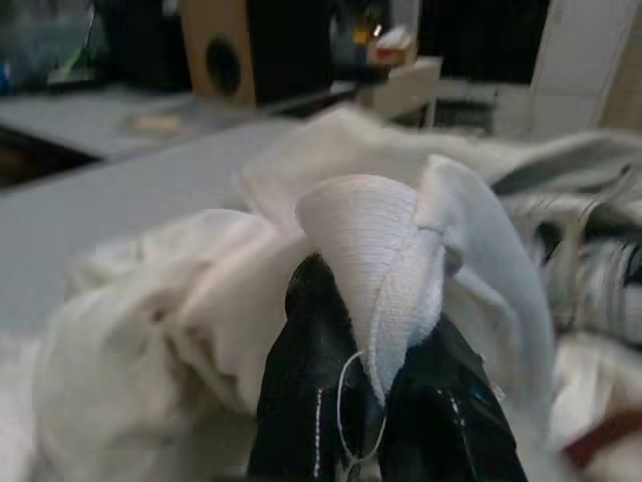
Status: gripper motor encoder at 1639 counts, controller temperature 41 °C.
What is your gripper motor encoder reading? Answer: 1639 counts.
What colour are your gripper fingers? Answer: Black.
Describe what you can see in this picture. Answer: Two black gripper fingers hold a fold of white ribbed fabric above a grey surface with more crumpled pale fabric on it, and a blurry room with a speaker-like wooden box lies behind.
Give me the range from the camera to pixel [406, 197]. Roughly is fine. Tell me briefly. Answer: Depth: 3 inches.
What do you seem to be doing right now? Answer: I seem to be gripping and handling a piece of white fabric.
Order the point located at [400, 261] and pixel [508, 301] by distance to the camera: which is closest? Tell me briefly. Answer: The point located at [400, 261], it seems.
